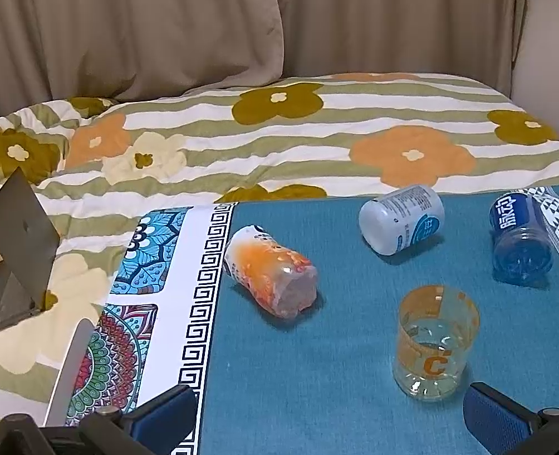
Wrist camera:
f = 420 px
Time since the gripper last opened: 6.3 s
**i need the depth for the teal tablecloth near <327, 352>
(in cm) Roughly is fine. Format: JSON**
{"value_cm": 35}

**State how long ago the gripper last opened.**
The gripper last opened 6.3 seconds ago.

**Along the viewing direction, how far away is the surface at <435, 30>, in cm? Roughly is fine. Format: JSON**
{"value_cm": 137}

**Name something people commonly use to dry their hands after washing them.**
A towel

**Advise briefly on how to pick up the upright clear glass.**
Grip its sides gently, keeping it upright.

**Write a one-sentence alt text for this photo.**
A clear glass and several containers sit on a blue cloth in front of a flower-patterned bedspread, with gripper fingers at the bottom edge.

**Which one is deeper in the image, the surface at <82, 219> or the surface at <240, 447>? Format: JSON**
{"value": "surface at <82, 219>"}

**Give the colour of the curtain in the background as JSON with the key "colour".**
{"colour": "brown"}

